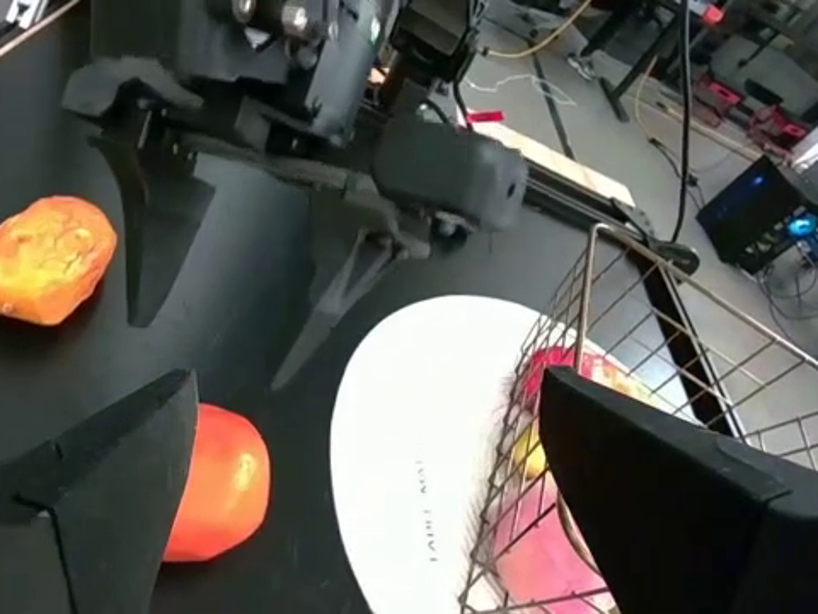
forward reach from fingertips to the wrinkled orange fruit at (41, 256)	185 mm
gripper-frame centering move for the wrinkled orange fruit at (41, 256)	162 mm left, 23 mm down
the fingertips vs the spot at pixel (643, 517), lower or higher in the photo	higher
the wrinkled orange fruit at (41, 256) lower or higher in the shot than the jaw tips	higher
